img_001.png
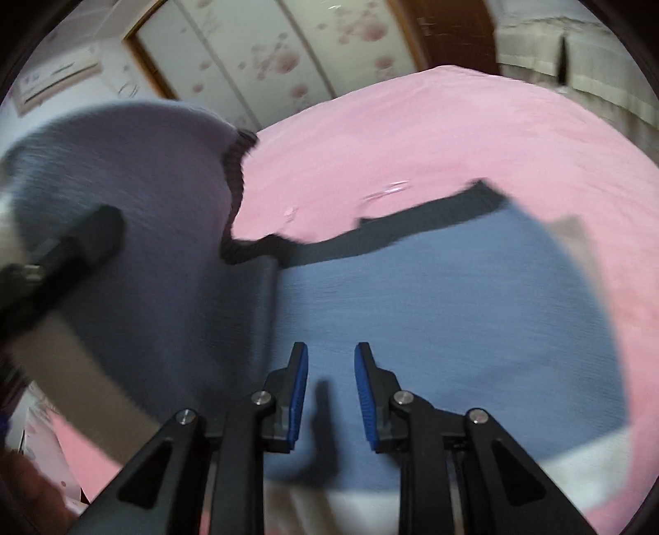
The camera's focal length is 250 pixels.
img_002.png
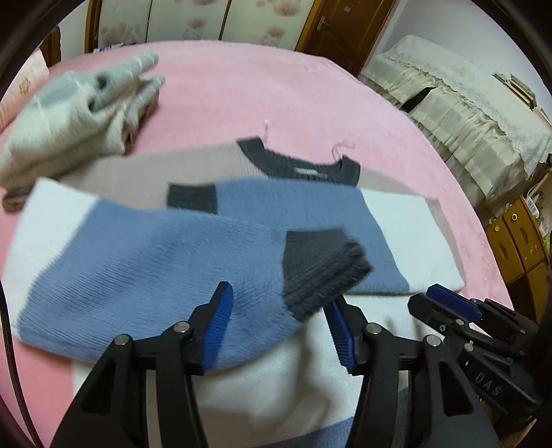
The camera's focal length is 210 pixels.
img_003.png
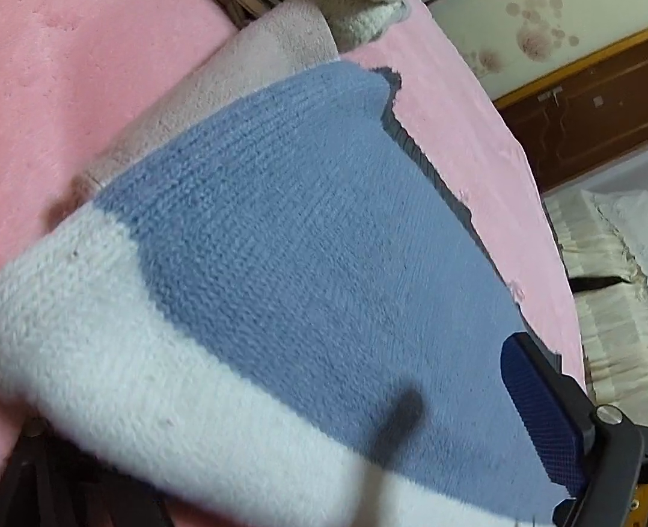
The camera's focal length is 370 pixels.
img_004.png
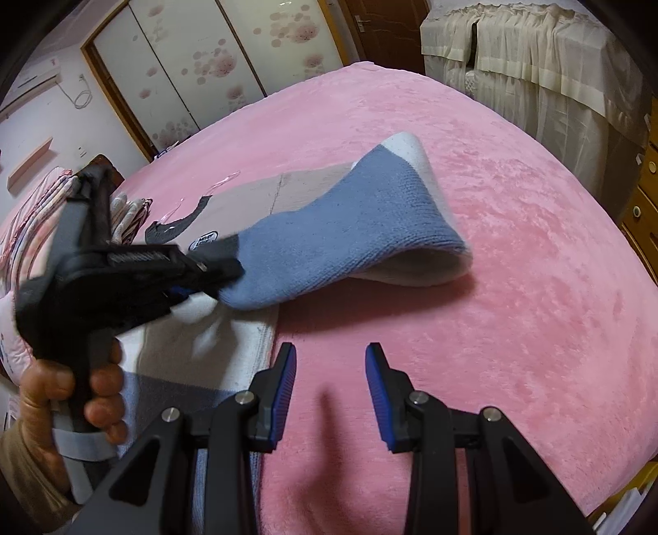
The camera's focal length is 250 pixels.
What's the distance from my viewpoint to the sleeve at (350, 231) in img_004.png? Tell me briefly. 15.4 centimetres.
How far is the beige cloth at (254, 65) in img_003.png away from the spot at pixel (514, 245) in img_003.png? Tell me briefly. roughly 43.9 centimetres
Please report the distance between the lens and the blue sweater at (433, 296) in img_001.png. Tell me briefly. Somewhere near 14.7 centimetres.
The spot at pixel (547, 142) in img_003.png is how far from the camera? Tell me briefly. Depth: 245.8 centimetres.
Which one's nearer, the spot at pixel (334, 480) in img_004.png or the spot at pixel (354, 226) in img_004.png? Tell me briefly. The spot at pixel (334, 480) in img_004.png.
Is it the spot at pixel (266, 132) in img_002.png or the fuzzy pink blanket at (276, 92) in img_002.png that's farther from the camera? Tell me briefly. The more distant is the fuzzy pink blanket at (276, 92) in img_002.png.
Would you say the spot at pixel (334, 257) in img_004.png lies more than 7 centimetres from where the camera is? Yes.
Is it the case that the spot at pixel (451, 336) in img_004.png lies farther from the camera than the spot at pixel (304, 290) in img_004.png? No.
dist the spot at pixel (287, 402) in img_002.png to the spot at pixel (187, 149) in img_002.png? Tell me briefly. Estimated: 25.1 centimetres.
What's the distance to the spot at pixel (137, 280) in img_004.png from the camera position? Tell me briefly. That's 10.3 centimetres.
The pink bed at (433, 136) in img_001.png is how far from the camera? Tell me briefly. Maybe 31.7 centimetres.
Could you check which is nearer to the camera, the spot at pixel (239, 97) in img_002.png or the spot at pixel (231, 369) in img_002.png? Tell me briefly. The spot at pixel (231, 369) in img_002.png, by the look of it.
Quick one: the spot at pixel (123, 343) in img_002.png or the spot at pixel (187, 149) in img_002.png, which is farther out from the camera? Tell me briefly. The spot at pixel (187, 149) in img_002.png sits farther back.
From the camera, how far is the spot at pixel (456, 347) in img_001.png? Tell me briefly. Its depth is about 12.1 centimetres.
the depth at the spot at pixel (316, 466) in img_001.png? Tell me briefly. 11.0 centimetres or so.
